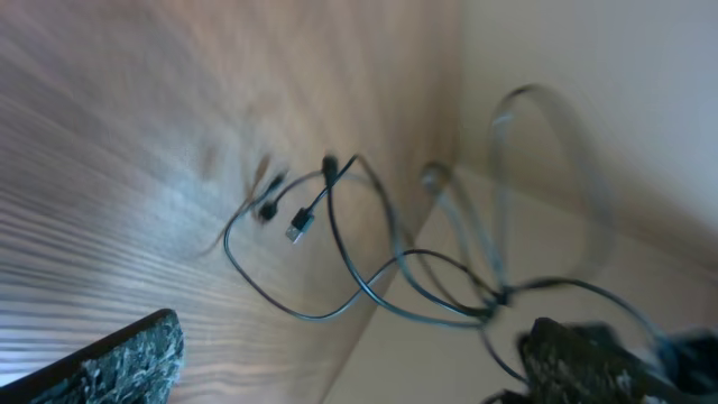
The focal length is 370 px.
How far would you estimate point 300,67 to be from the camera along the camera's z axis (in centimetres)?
31.0

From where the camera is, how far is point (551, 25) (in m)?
0.514

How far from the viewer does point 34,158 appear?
0.179 metres

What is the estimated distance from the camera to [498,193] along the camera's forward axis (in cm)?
98.3

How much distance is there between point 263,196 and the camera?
0.346 metres

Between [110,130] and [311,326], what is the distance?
0.471 m

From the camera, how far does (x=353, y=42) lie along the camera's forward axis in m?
0.359

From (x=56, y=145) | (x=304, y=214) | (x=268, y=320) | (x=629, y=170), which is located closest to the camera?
(x=56, y=145)

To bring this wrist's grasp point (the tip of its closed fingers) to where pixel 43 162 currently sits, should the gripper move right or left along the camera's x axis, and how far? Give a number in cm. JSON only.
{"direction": "left", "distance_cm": 16.0}

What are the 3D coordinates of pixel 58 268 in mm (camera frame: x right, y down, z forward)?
(-177, 39, 212)

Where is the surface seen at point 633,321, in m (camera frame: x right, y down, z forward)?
(0.615, 0.266, 0.810)

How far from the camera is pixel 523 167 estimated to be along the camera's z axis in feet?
2.839

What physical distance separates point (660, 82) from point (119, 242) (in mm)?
664

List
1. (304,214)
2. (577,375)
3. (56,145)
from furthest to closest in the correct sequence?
(304,214), (56,145), (577,375)

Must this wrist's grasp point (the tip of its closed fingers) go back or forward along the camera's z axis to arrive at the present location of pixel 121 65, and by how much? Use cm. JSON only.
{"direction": "forward", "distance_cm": 9.8}

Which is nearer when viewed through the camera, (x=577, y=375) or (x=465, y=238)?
(x=577, y=375)

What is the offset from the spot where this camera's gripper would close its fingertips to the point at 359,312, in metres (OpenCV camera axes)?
(0.000, 0.212, 0.724)

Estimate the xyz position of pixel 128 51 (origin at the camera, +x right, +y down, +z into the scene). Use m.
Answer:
(-0.124, -0.081, 0.193)

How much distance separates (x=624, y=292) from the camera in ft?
2.733

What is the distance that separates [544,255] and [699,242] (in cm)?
29.7

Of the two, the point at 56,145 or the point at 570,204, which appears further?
the point at 570,204

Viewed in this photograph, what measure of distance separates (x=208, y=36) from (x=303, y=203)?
0.706ft

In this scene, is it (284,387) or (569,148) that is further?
(569,148)

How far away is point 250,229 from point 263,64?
0.154 metres

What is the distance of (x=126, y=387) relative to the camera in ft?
0.254

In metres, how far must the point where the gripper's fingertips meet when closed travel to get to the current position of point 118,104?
0.192

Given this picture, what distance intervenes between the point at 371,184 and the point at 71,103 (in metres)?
0.410
